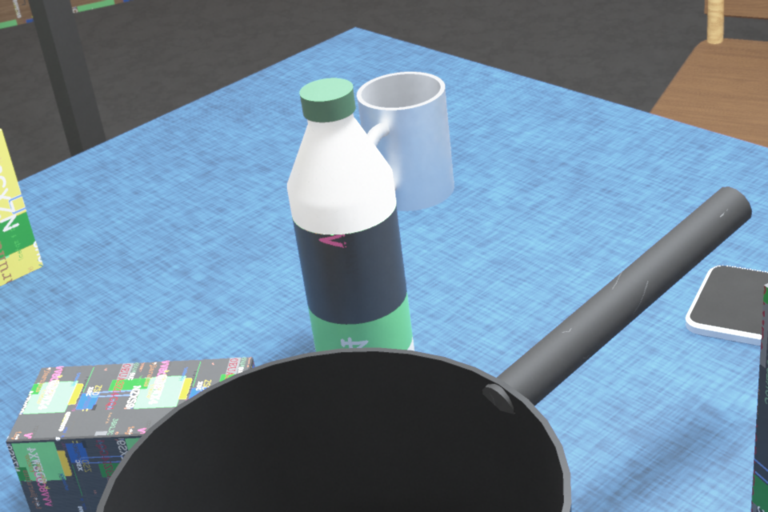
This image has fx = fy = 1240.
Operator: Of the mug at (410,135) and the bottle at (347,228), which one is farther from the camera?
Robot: the mug
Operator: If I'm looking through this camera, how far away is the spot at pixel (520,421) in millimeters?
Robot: 562 mm
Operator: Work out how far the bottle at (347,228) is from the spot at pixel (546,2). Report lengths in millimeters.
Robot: 3144 mm
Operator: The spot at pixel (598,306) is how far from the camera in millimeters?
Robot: 590 mm
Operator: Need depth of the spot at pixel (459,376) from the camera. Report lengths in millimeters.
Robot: 585 mm
